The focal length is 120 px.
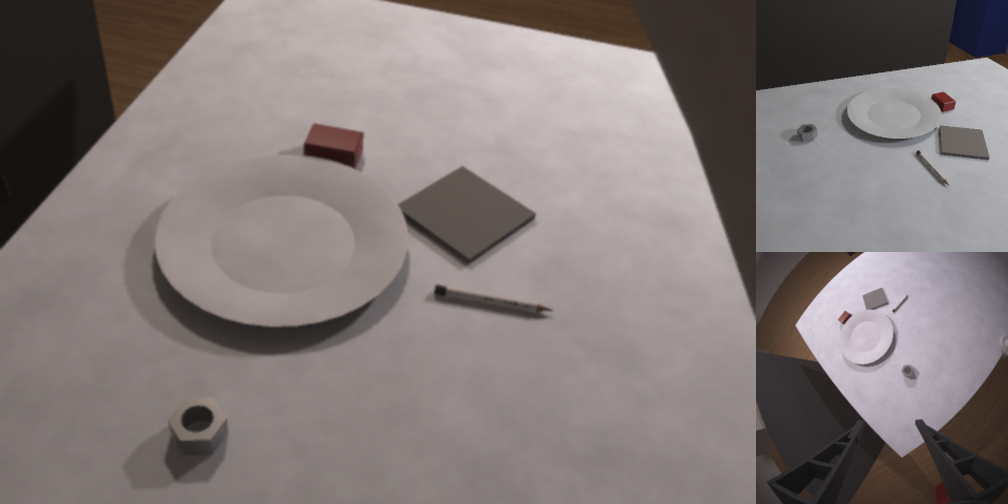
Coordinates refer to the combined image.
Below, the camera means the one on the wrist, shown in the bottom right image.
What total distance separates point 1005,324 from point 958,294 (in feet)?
0.857

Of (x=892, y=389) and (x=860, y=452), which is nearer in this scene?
(x=892, y=389)

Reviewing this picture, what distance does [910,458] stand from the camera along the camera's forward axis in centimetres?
114.0

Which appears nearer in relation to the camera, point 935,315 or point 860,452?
point 935,315

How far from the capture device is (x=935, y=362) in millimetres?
412

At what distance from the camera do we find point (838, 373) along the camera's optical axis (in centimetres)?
51.7

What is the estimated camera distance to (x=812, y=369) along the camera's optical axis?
3.103 ft

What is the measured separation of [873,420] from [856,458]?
0.325 metres

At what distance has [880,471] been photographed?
1.230 meters

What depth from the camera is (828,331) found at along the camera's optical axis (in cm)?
54.1

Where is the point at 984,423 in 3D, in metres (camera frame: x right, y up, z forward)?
(1.086, -0.487, 0.934)

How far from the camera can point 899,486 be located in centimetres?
115.7

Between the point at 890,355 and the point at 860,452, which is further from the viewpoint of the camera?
the point at 860,452

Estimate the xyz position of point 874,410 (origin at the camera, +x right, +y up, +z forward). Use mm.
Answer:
(-29, -129, 471)

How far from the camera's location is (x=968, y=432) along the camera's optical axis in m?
0.984

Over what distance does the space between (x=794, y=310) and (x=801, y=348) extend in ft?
3.270

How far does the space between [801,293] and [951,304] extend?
2.711 meters
